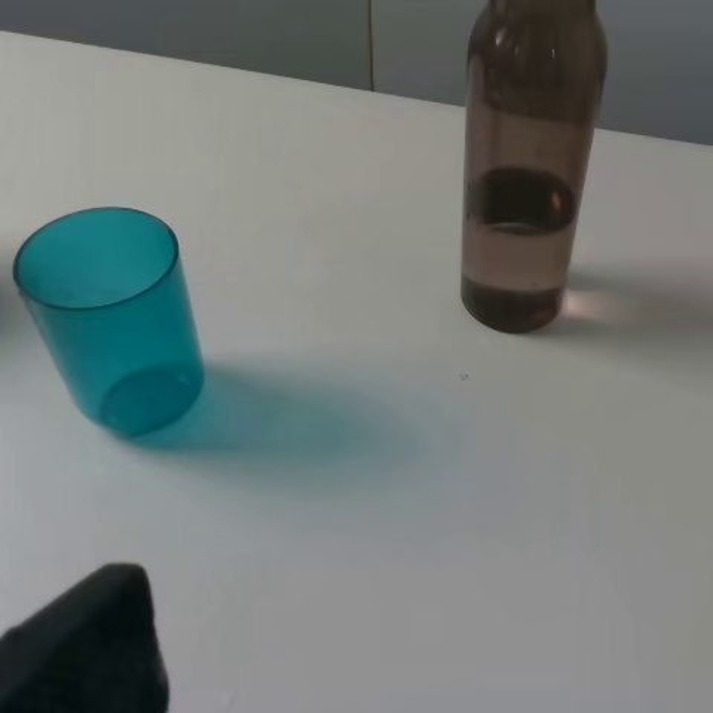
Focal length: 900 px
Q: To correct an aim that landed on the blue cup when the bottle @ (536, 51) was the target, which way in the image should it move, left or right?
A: Right.
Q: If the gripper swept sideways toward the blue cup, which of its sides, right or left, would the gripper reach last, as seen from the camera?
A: Left.
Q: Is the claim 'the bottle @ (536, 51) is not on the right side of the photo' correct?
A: No.
